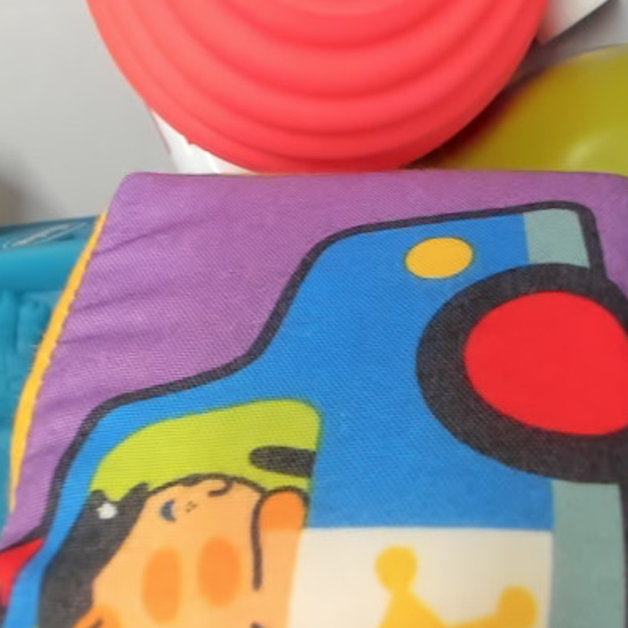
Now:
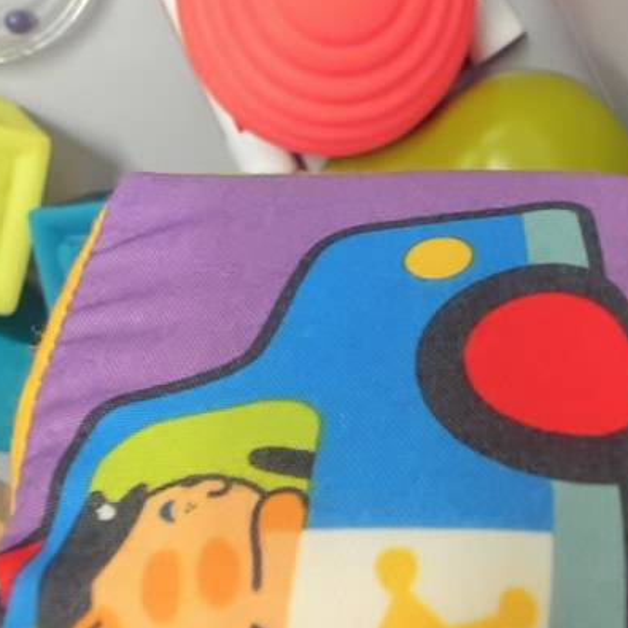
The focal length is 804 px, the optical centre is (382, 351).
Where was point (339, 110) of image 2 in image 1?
[339, 109]
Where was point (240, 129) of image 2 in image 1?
[191, 143]
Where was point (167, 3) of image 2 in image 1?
out of view
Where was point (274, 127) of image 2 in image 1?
[231, 138]
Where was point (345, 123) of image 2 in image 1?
[350, 130]
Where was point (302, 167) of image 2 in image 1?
hidden
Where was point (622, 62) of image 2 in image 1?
out of view
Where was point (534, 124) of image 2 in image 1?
out of view
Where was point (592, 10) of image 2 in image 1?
out of view
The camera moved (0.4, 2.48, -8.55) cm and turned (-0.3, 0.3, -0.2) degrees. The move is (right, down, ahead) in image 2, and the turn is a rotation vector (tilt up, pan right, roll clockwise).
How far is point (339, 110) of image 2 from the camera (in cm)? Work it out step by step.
Match in image 1: (339, 109)
Lens distortion: small
With the camera's turn undone = (339, 109) rotated by (0.3, -0.3, 0.2) degrees = (336, 104)
Shift in y = 104 - 110 = -6 px, too small to triangulate
Depth by eye: about 20.8 cm
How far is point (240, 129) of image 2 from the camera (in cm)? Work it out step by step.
Match in image 1: (191, 143)
Lens distortion: small
With the camera's turn undone = (191, 143) rotated by (0.3, -0.3, 0.2) degrees = (187, 138)
Shift in x = 187 - 240 = -53 px
Pixels from centre = 187 - 382 = -195 px
Depth = (focal length * move right - pixels from centre * move ahead) / shift = (804 * 0.4 - (-195) * (-8.55)) / (-53) = (321.6 - 1667.25) / (-53) = -1345.65 / (-53) = 25.4 cm
